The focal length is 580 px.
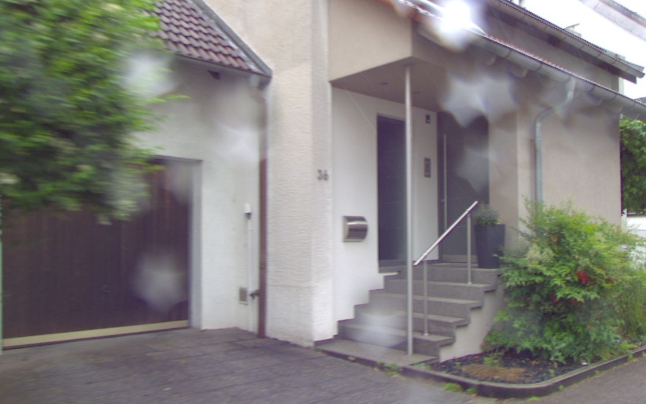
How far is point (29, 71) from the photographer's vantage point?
2640mm

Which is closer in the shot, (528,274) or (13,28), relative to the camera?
(13,28)

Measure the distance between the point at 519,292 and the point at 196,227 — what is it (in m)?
4.37

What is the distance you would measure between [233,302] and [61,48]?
19.2ft

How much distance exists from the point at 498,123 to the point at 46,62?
6.55m

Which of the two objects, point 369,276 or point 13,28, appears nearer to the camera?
point 13,28

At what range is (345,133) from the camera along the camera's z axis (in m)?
7.80

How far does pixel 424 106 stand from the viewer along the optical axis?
8962 mm

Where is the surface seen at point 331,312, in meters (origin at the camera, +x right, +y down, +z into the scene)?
(0.11, 1.34, 7.22)

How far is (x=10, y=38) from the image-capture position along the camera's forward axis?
8.46 ft

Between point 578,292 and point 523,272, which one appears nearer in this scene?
point 578,292

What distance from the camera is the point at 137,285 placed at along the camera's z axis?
7588mm

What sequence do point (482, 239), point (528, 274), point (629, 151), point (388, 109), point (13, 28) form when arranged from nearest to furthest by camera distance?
point (13, 28) < point (528, 274) < point (482, 239) < point (388, 109) < point (629, 151)

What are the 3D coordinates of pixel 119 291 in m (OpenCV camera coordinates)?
(-2.64, 1.12, 7.40)

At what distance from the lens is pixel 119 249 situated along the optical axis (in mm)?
7459

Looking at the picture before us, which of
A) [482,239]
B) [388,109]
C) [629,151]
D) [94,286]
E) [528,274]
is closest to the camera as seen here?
[528,274]

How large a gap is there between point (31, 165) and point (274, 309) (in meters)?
5.17

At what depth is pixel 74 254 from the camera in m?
7.06

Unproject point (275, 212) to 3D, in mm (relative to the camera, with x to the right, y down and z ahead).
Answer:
(-640, 136, 7685)

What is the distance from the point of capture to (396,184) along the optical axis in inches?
371

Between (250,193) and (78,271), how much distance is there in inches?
97.0

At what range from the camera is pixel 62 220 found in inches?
276

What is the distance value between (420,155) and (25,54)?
683 cm
